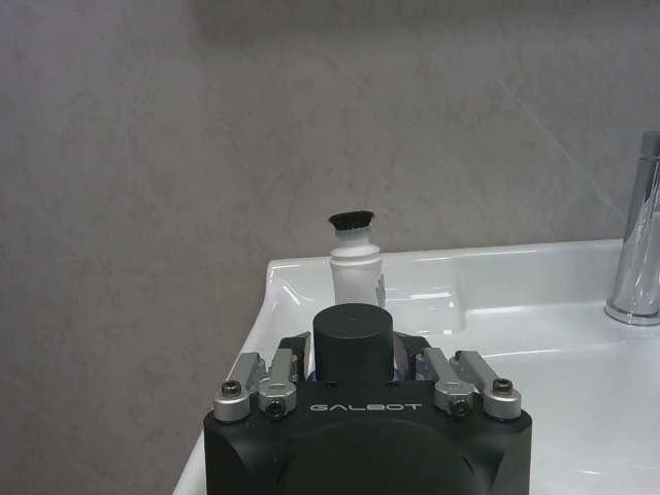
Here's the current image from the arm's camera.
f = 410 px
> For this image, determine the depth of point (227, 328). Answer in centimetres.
Approx. 51.8 cm.
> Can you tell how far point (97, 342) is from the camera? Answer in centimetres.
Approx. 52.9 cm.
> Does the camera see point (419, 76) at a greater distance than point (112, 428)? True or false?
False.
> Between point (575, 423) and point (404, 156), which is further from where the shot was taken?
Point (404, 156).
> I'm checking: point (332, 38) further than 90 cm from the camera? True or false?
False.
